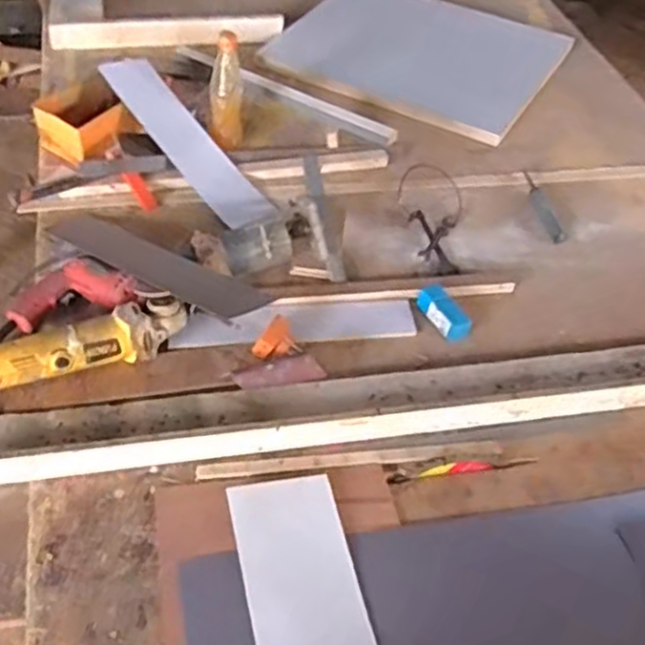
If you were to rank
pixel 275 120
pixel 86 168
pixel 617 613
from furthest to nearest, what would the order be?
pixel 275 120 → pixel 86 168 → pixel 617 613

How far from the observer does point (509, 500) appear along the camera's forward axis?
3.026ft

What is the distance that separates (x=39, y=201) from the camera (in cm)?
119.5

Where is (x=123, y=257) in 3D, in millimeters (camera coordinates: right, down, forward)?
(-327, -107, 1186)

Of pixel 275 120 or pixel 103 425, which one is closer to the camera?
pixel 103 425

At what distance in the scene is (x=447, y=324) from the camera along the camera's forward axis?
1.083 metres

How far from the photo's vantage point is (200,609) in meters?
0.762

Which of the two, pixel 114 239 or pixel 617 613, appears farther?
pixel 114 239

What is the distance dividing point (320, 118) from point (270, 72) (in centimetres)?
20.6

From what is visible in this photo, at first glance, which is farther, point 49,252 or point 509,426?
point 49,252

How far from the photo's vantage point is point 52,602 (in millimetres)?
744

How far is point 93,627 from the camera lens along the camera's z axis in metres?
0.734

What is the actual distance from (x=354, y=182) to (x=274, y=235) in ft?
1.200

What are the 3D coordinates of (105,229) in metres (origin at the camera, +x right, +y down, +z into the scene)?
(-0.361, -0.154, 1.203)

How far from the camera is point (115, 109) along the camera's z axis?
4.296 feet

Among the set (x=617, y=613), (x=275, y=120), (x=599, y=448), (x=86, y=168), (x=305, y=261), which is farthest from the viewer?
(x=275, y=120)

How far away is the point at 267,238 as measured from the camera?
1.060 m

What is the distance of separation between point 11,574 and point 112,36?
121.0 cm

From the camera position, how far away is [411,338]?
1.059 m

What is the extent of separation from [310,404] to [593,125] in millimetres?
907

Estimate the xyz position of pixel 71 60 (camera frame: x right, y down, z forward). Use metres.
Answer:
(-0.539, -0.556, 1.577)

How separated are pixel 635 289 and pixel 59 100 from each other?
1.046 metres

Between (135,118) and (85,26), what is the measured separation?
41.8 cm
